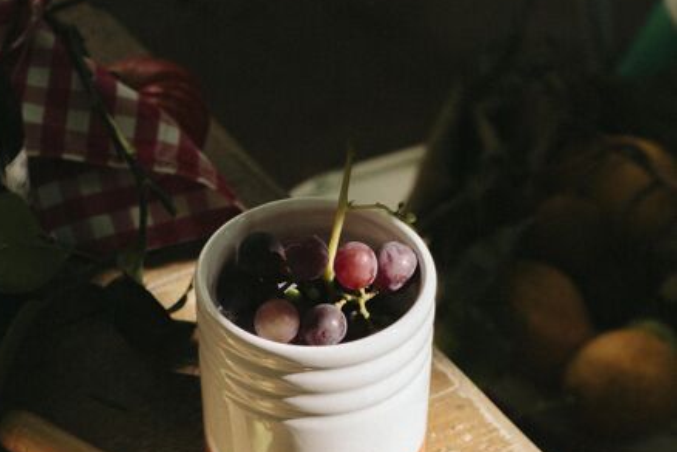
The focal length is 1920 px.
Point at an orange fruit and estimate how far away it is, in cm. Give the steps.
Location: (544, 318)
Edge pixels: (535, 262), (554, 375)
Size in the image = sqrt((554 - 535)**2 + (375 - 262)**2) = 115 px
Actual size ~ 6.6 cm
Depth = focal length * actual size / size in the image = 1920 * 6.6 / 115 = 110.2 cm
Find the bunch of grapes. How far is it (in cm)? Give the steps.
Location: (316, 288)
Edge pixels: (217, 290), (418, 285)
Size in the image = sqrt((418 - 217)**2 + (290 - 285)**2) = 201 px
Actual size ~ 7.9 cm
Depth = focal length * actual size / size in the image = 1920 * 7.9 / 201 = 75.5 cm
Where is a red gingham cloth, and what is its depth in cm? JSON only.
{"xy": [78, 133], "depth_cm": 95.9}
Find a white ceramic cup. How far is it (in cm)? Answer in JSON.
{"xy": [312, 393], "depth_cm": 73.7}
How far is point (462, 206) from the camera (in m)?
1.18
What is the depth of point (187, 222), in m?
0.96
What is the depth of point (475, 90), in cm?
125.3
